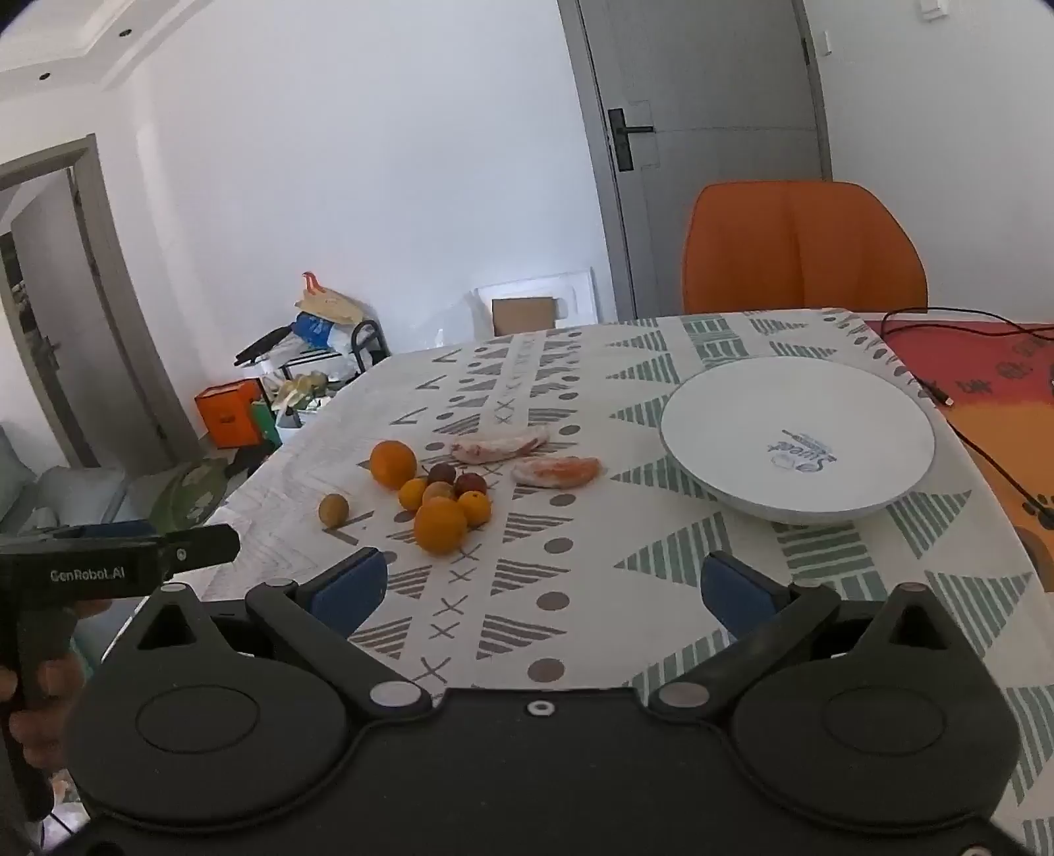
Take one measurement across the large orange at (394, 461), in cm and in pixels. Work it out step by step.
Physical size ≈ 3.9 cm
Edge pixels: (376, 480), (409, 447)
Size in pixels = sqrt((409 - 376)^2 + (480 - 447)^2) = 47 px
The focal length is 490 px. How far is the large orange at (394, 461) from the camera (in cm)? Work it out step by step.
Distance = focal length * physical size / size in pixels = 490 * 3.9 / 47 = 40.7 cm
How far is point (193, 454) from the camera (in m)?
2.36
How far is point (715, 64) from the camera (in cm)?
125.2
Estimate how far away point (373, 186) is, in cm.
168.4
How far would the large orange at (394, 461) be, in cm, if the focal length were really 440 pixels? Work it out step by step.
Distance = focal length * physical size / size in pixels = 440 * 3.9 / 47 = 36.5 cm
